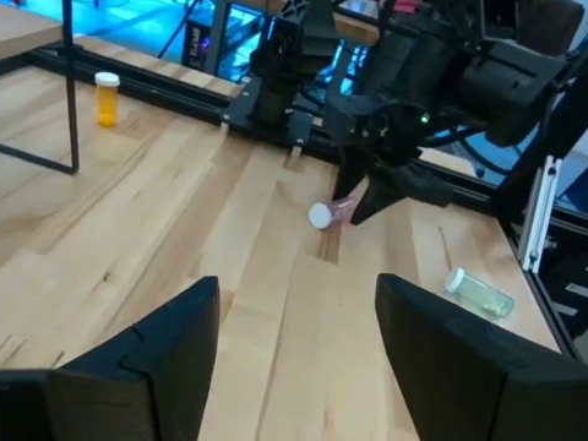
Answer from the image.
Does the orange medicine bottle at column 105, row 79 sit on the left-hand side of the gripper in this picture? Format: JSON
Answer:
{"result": true}
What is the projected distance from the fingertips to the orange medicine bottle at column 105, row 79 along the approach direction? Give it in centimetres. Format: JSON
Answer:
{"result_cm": 39.8}
